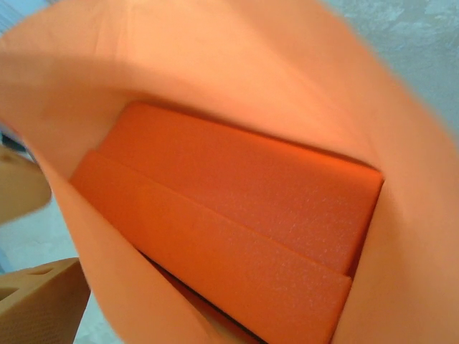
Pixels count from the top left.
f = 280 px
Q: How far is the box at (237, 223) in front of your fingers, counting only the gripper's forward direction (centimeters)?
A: 2.0 centimeters.
